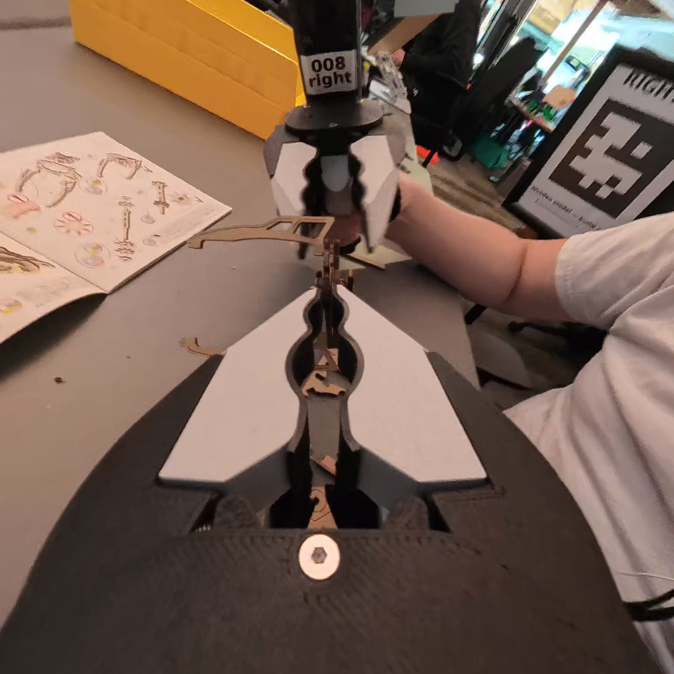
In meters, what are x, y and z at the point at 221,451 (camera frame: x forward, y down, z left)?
(0.071, 0.023, 0.024)

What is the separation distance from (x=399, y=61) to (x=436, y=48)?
0.692 ft

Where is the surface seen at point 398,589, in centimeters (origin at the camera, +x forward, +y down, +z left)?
(4.9, 3.4, -0.8)

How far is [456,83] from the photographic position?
1738mm

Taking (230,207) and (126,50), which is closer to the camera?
(230,207)

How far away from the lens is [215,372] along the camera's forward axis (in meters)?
0.089

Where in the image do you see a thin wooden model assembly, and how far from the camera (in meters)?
[330,265], 0.161 meters

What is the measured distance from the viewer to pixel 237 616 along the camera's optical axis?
4.6 cm

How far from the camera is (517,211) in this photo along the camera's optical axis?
75.8cm

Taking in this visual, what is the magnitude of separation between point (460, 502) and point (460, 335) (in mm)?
318

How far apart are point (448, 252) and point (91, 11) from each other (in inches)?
19.74

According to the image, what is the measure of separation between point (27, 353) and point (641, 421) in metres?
0.414

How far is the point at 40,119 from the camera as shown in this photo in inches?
11.20

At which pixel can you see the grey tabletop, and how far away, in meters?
(56, 419), 0.161 meters

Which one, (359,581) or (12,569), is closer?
(359,581)

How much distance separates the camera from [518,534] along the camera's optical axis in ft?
0.192

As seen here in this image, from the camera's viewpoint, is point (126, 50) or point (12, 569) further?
point (126, 50)

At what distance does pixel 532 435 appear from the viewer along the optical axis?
372 millimetres

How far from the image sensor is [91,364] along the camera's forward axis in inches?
7.15
